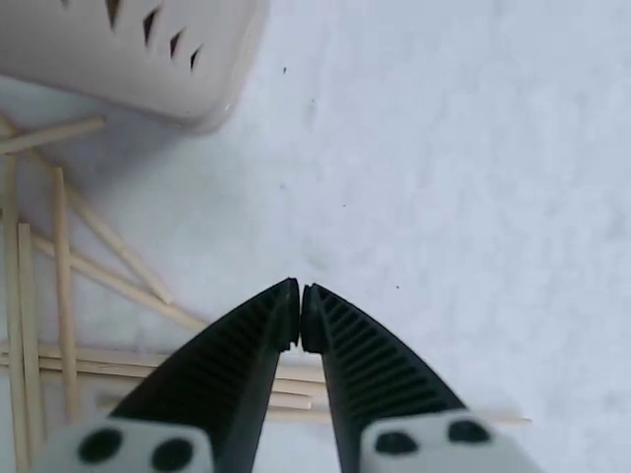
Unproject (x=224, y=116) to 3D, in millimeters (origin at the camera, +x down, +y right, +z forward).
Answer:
(-49, -41, 181)

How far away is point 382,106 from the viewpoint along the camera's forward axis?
0.582ft

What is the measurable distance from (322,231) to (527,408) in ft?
0.383

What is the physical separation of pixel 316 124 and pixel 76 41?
107 mm

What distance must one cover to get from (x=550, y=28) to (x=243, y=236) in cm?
14.5

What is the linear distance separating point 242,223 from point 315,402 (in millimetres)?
85

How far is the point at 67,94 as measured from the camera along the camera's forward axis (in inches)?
7.32

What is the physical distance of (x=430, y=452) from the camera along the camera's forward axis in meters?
0.073

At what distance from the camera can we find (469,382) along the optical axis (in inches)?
7.57

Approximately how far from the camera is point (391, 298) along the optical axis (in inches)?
7.44

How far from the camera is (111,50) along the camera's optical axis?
92 millimetres

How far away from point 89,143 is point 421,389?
0.169m

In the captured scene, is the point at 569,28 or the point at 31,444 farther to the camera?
the point at 31,444

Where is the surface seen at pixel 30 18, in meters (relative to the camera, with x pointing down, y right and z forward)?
(-0.034, -0.047, 0.069)

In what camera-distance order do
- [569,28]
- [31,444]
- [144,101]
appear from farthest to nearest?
[31,444] → [569,28] → [144,101]

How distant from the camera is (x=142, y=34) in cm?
9.9

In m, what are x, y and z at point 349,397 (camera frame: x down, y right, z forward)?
(0.032, 0.005, 0.089)

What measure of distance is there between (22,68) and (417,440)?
95 millimetres

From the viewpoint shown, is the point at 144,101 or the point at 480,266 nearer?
the point at 144,101

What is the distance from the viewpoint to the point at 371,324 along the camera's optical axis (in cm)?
11.3

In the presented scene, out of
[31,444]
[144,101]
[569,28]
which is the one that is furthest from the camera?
[31,444]

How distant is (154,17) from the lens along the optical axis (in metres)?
0.101
